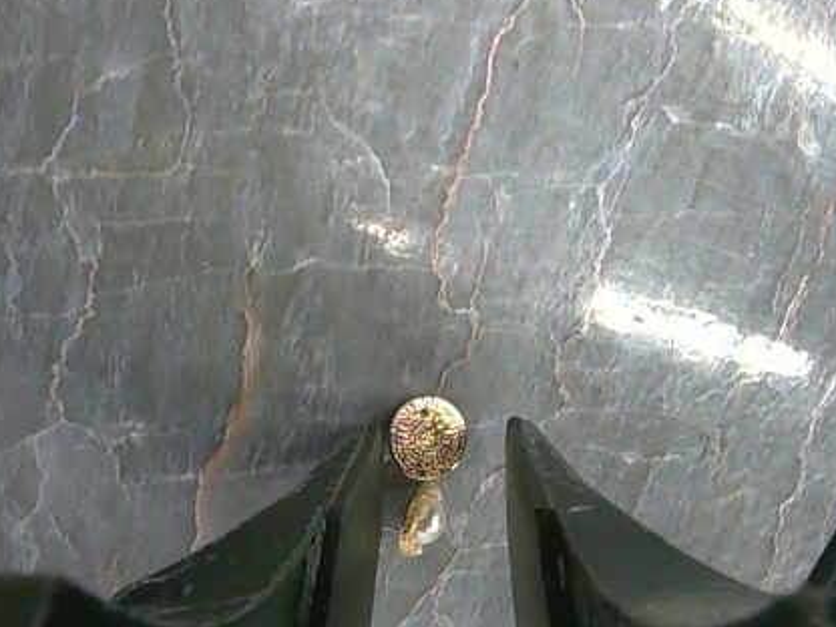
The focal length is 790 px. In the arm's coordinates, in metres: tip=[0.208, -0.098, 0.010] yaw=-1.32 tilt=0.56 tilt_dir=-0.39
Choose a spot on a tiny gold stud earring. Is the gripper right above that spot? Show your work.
Tiny gold stud earring: pixel (427, 431)
Spot straight below the gripper: (433, 429)
Offset right in the image ≈ -0.001 m
Offset up in the image ≈ 0.000 m
Image right, in the arm's axes = (cos(yaw), sin(yaw)) = (cos(-1.32), sin(-1.32)) = (0.248, -0.969)
Image up, in the arm's axes = (-sin(yaw), cos(yaw)) = (0.969, 0.248)
Move = offset right × image right + offset up × image up = -0.001 × (0.248, -0.969) + 0.000 × (0.969, 0.248) = (0.000, 0.001) m
New position = tip + move = (0.208, -0.098) + (0.000, 0.001) = (0.208, -0.097) m
Distance to move = √(0.000² + 0.001²) = 0.001 m
Lined up (within 0.02 m)? 0.001 < 0.02, so yes
